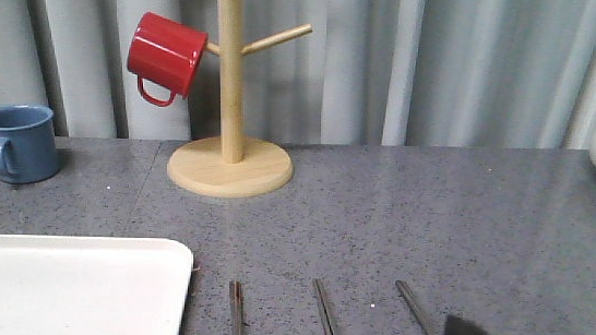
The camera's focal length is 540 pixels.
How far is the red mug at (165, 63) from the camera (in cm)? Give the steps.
Physical span ≈ 7.0 cm
Endpoints: (129, 49), (195, 75)
Span in the image = √((195 - 129)² + (75 - 49)²) = 71 px
Distance = focal length · physical span / span in the image = 540 · 7.0 / 71 = 53.2 cm
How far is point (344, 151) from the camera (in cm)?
70.3
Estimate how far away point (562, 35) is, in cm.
66.1
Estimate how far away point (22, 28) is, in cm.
65.4
